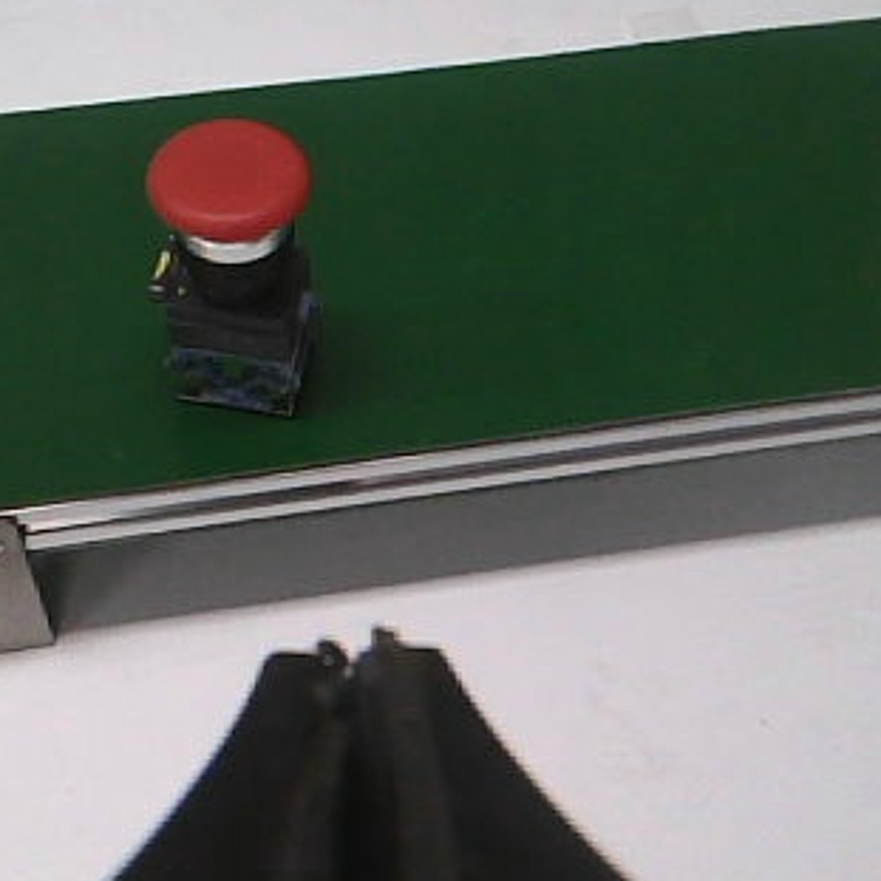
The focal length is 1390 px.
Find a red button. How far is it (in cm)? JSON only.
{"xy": [230, 179], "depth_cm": 31.8}
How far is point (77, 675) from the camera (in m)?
0.403
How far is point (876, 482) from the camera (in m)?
0.443
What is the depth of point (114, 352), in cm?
38.3
